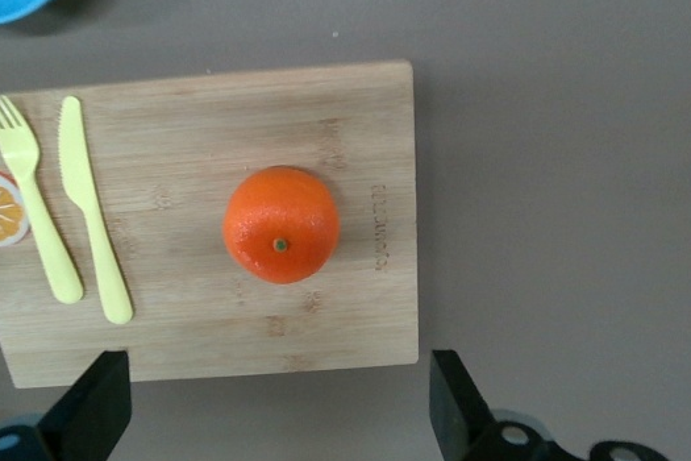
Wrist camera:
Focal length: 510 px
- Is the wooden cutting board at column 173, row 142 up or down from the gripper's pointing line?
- Up
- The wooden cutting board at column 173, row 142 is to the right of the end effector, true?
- Nope
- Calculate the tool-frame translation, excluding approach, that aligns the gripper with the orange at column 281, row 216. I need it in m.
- 0.010 m left, 0.020 m up
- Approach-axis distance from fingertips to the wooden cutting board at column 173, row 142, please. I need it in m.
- 0.192 m
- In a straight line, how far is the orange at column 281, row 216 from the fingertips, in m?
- 0.150 m
